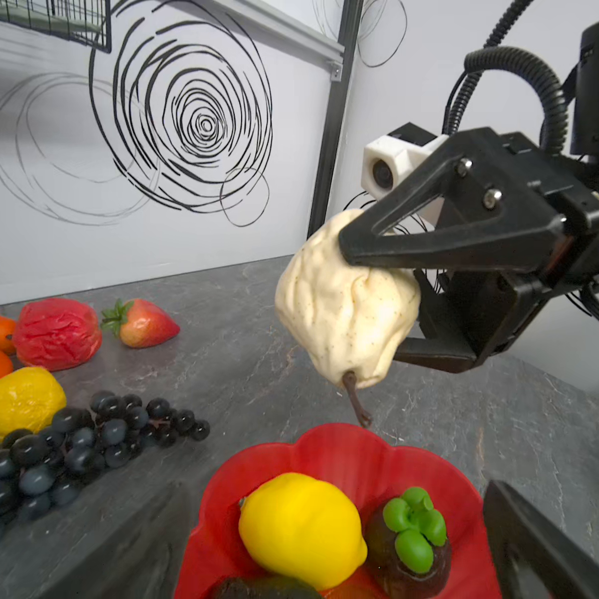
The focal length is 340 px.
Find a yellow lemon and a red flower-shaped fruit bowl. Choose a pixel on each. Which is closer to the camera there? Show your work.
Yellow lemon: at (300, 525), depth ≈ 20.9 cm
Red flower-shaped fruit bowl: at (340, 454), depth ≈ 29.6 cm
Comparison: 20.9 < 29.6
Closer: yellow lemon
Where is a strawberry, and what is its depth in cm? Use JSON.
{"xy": [137, 321], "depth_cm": 39.6}
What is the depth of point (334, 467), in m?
0.292
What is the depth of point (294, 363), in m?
0.455
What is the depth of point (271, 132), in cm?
70.5
